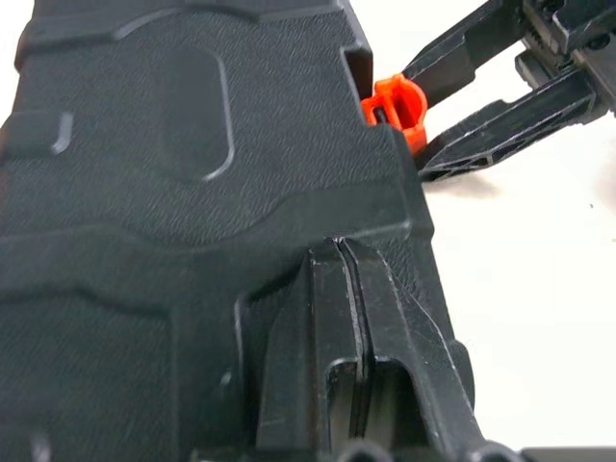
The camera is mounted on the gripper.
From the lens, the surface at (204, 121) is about 0.117 meters away.
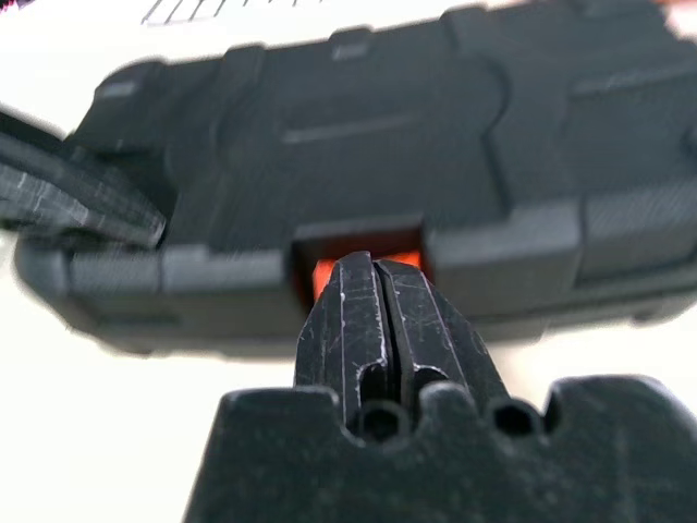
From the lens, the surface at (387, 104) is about 0.150 meters away.
